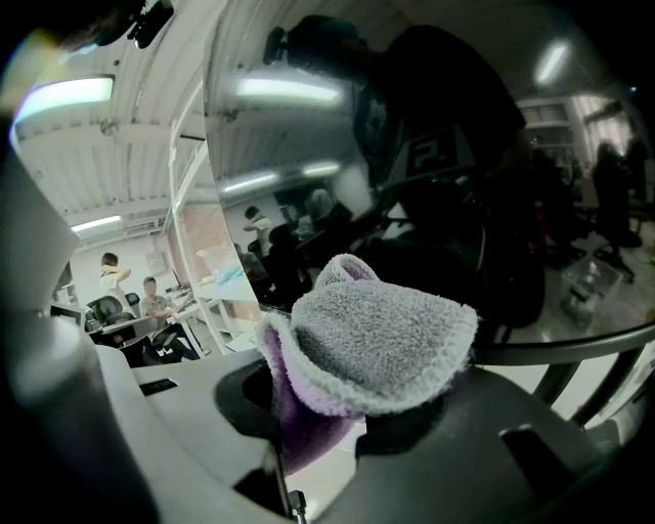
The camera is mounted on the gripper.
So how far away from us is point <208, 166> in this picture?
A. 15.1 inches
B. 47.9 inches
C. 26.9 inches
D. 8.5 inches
A
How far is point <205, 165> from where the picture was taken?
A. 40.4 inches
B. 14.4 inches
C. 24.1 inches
B
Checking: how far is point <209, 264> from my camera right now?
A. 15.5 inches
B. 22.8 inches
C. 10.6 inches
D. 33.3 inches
A
